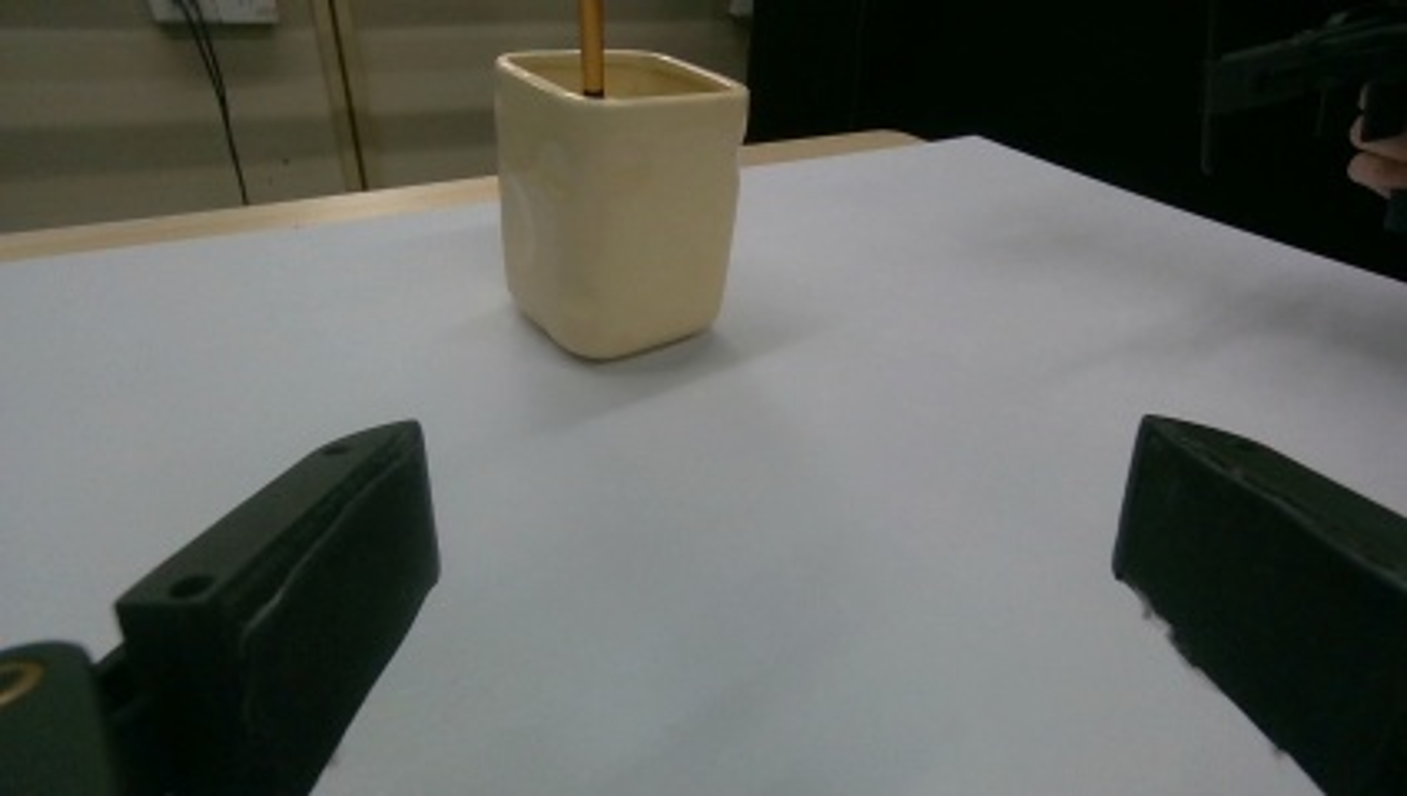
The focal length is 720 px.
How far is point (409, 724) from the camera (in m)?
0.175
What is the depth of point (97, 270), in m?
0.335
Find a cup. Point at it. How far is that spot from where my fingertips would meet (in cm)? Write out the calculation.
Where the fingertips would meet: at (766, 445), depth ≈ 11.4 cm
Cup: at (618, 164), depth ≈ 25.6 cm
Ahead = object depth − fingertip depth = 25.6 − 11.4 = 14.2 cm
Right of the fingertips ≈ -4.0 cm
Down from the fingertips ≈ -9.1 cm
Straight-line distance = √(ahead² + right² + down²) = √(14.2² + (-4.0)² + (-9.1)²) = 17.3 cm
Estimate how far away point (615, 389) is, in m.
0.299
